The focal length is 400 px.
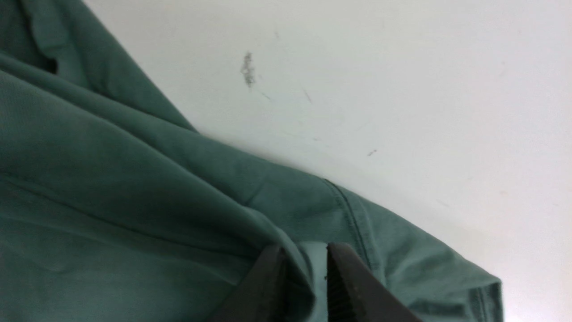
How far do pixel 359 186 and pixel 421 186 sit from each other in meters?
0.040

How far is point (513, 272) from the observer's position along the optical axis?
260 mm

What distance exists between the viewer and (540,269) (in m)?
0.264

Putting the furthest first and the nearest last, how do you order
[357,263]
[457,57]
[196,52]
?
[457,57]
[196,52]
[357,263]

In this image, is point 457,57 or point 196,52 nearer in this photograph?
point 196,52

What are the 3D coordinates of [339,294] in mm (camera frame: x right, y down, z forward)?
(10, 29, 94)

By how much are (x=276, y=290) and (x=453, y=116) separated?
20.8cm

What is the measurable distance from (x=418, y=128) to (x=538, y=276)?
0.124 meters

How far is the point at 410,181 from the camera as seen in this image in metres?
0.250

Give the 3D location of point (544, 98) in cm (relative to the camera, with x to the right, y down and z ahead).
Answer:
(16.9, -4.7, 27.5)

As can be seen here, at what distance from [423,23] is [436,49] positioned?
0.062 ft

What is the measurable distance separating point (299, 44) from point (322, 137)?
0.058m

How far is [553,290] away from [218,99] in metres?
0.245

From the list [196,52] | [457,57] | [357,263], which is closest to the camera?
[357,263]

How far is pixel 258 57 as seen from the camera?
0.238 m

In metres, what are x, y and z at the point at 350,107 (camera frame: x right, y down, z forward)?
(0.034, -0.037, 0.247)

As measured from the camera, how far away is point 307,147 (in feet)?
0.785

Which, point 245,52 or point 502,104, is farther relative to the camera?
point 502,104

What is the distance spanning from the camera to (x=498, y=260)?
0.847ft

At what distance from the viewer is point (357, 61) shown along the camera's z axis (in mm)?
250

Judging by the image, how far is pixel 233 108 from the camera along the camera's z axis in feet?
0.762

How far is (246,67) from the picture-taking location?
0.774 ft

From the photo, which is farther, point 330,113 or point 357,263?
point 330,113
